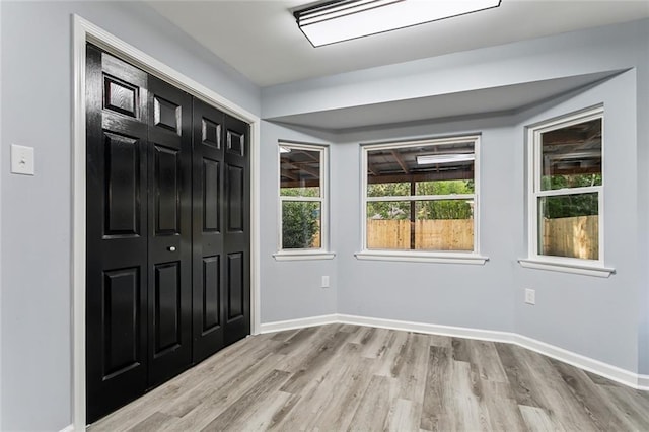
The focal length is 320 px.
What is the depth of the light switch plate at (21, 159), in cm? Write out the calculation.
Endpoints: (23, 145), (23, 175)
Physical span ~ 13.6 cm
Span in the image = 175 - 145 = 30 px
Depth = focal length * physical span / span in the image = 320 * 13.6 / 30 = 145.1 cm
